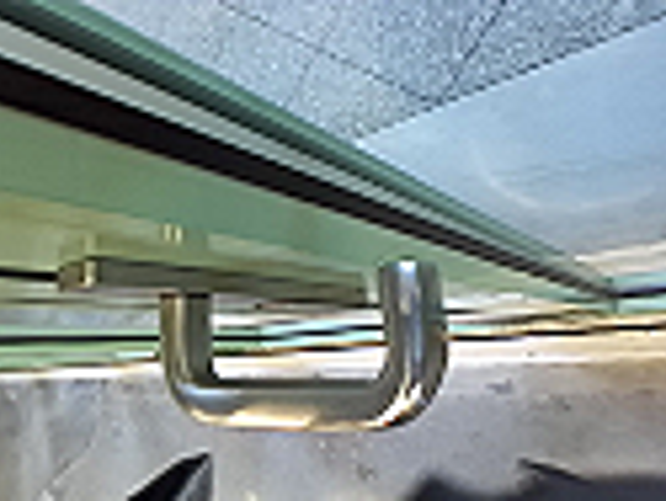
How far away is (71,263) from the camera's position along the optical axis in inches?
7.53

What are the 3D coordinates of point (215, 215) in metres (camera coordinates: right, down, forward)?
(-0.043, -0.013, 0.175)

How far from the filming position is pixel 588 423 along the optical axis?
103.6cm

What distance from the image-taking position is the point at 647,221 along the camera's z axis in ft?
3.388

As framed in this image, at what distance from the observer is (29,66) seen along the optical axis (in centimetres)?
10.3

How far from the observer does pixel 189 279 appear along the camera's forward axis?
21.3 cm

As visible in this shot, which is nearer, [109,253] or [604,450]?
[109,253]

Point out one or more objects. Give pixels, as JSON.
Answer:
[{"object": "U-shaped door handle", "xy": [306, 402]}]

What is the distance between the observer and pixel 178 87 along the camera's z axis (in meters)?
0.157

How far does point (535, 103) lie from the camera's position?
118.4cm

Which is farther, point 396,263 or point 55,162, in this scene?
point 396,263

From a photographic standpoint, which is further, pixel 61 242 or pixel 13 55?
pixel 61 242

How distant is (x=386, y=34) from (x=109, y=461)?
207.9cm

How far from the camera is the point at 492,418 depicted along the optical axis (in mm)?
1153

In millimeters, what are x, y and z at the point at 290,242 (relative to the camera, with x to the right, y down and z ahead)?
(-19, -4, 212)

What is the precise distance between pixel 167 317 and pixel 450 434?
3.686 ft

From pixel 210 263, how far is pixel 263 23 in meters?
1.274
